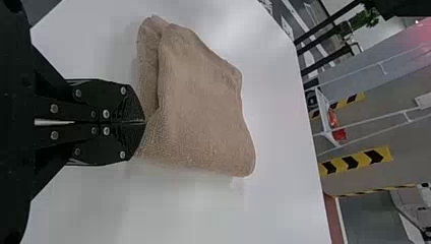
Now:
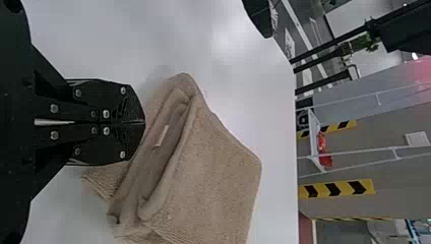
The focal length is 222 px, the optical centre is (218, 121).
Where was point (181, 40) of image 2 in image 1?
[200, 21]
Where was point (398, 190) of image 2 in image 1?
[416, 152]
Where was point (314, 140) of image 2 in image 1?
[325, 117]
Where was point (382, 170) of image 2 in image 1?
[397, 135]
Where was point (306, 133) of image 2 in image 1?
[317, 113]
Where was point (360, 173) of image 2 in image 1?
[375, 141]
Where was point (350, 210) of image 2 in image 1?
[371, 181]
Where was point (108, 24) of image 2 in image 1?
[150, 12]
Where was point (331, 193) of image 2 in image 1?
[349, 166]
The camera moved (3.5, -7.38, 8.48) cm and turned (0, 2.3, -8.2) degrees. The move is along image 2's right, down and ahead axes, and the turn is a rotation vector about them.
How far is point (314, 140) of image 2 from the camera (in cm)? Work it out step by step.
Match in image 1: (325, 117)
Lens distortion: small
Corrected for the turn = (325, 117) rotated by (0, -2.3, 8.2) degrees = (314, 131)
Disparity in y = 131 - 140 = -9 px, too small to triangulate
Depth by eye ≈ 195.9 cm
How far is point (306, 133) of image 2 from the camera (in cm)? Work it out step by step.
Match in image 1: (317, 113)
Lens distortion: small
Corrected for the turn = (317, 113) rotated by (0, -2.3, 8.2) degrees = (307, 126)
Disparity in y = 126 - 133 = -7 px, too small to triangulate
Depth by eye ≈ 240.2 cm
